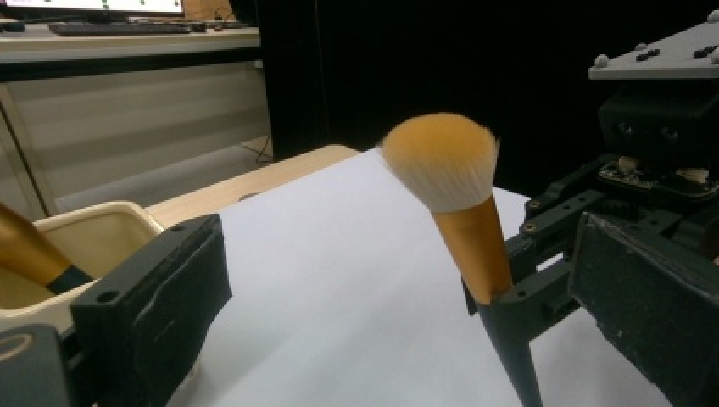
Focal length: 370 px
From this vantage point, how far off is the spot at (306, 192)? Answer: Estimated at 0.493m.
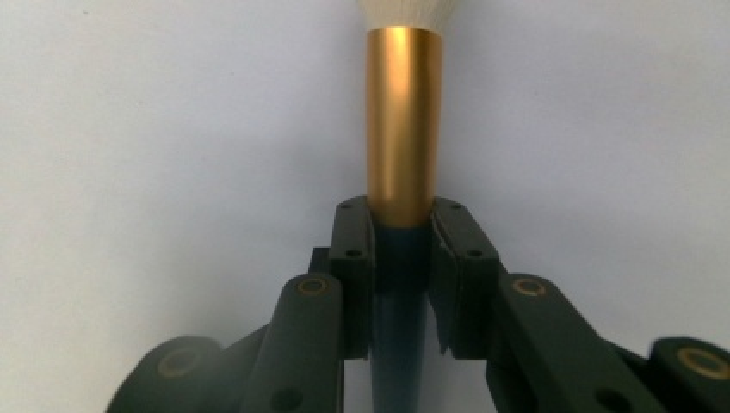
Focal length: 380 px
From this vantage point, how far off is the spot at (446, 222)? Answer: Estimated at 0.078m.
